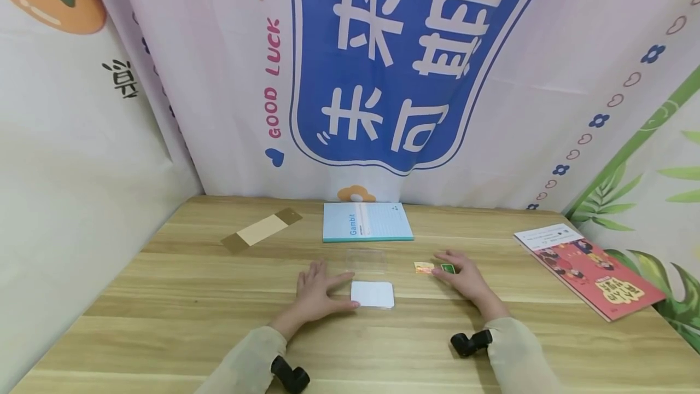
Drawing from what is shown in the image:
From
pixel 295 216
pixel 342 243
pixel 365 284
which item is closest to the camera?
pixel 365 284

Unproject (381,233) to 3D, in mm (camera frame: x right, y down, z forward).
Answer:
(54, 93, 612)

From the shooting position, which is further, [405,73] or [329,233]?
[329,233]

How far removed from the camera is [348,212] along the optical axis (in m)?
0.66

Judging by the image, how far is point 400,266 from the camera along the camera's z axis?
542 millimetres

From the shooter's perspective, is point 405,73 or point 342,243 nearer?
point 405,73

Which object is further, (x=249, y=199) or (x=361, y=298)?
(x=249, y=199)

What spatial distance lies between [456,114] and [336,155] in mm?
279

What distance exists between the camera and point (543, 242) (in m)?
0.61

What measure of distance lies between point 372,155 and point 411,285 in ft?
1.06

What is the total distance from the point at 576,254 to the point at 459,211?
0.27 meters

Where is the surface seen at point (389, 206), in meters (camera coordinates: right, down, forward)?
(0.083, 0.026, 0.695)

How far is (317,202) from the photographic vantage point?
2.263 feet

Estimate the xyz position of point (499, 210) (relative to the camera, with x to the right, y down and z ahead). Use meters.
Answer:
(0.389, 0.039, 0.728)

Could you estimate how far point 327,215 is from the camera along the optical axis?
0.65 metres

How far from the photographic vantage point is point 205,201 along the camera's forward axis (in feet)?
2.18

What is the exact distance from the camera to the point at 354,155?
0.61 meters

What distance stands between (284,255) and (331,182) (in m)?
0.23

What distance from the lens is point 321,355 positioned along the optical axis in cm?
38.9

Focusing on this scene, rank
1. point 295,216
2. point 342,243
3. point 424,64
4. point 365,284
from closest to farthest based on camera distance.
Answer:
point 424,64
point 365,284
point 342,243
point 295,216

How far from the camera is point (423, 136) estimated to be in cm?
56.7

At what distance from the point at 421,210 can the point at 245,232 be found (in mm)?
433

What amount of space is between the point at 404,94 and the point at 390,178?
23.2 cm
